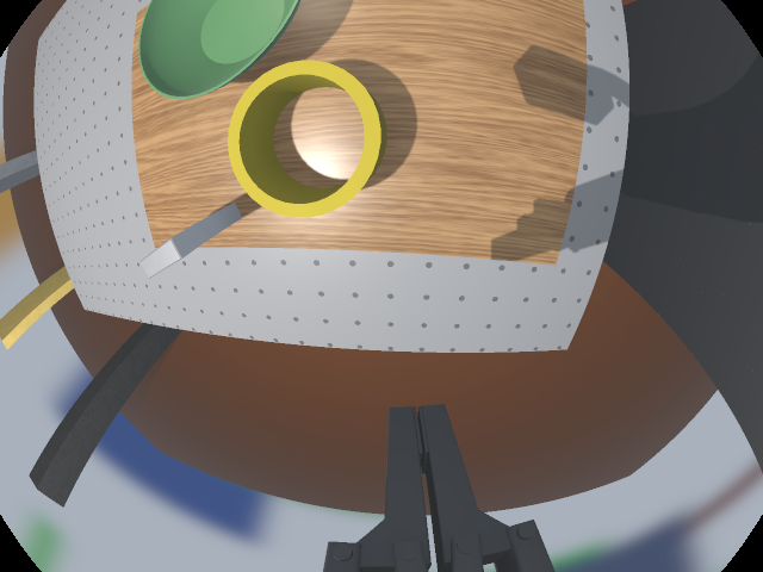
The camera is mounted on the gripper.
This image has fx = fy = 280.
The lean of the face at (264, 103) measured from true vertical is 0 degrees.
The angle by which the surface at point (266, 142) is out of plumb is 0 degrees.
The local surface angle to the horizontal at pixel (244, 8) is 0 degrees.
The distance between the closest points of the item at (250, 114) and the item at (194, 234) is 45 mm.
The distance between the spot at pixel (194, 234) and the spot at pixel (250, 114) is 86 mm.
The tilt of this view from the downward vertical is 31 degrees.
